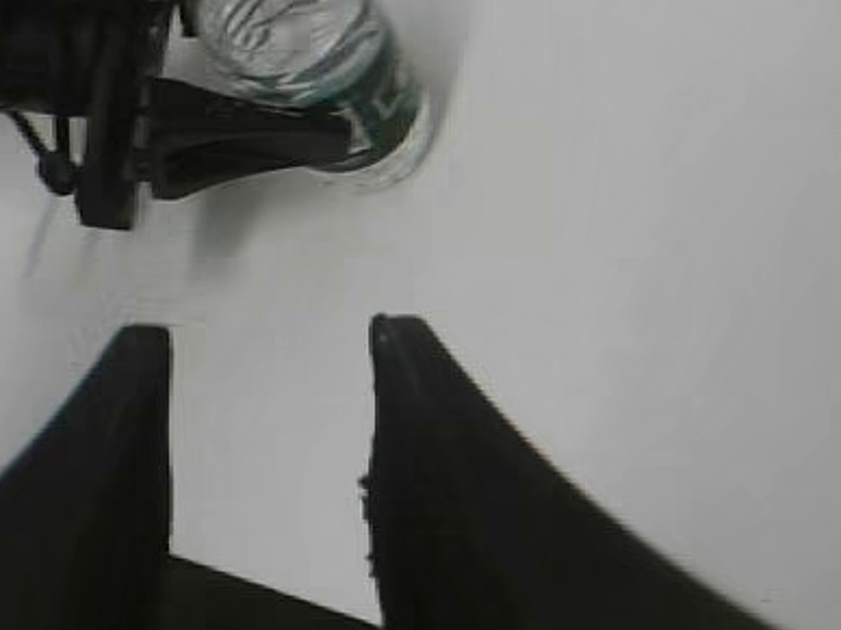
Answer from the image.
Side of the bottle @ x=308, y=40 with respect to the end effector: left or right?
Right for the bottle @ x=308, y=40.
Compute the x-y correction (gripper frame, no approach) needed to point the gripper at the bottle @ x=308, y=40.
It's 1.7 centimetres right and 2.6 centimetres down in the gripper's frame.
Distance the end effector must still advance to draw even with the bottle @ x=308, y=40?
Roughly 22.8 centimetres ahead of the tips.
